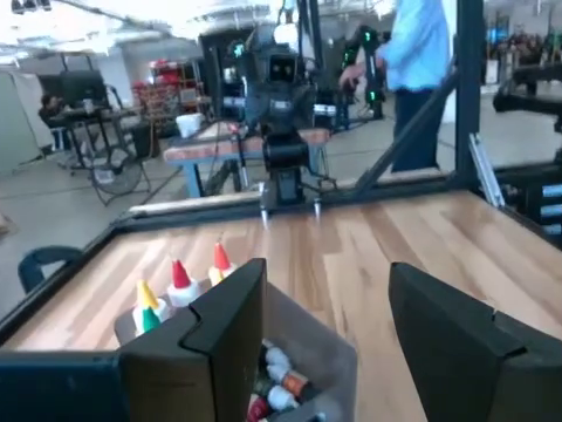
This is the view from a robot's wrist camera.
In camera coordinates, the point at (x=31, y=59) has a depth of 14.6ft.
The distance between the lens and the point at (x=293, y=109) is 1.8ft.
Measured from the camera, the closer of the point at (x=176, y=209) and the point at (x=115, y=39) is the point at (x=176, y=209).
